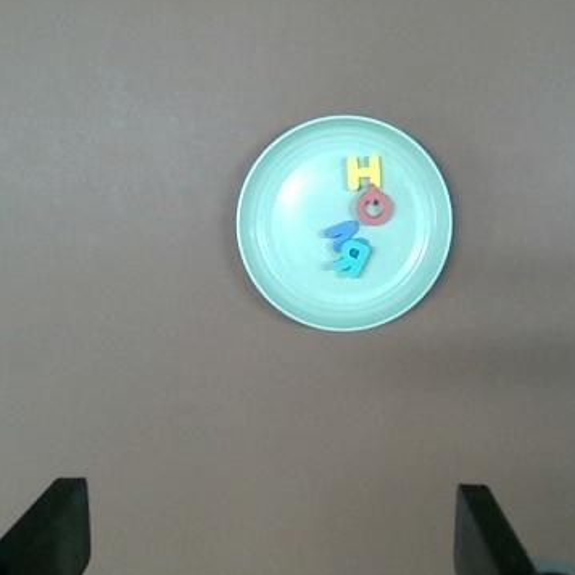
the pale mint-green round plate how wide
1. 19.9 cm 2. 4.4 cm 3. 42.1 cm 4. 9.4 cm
1
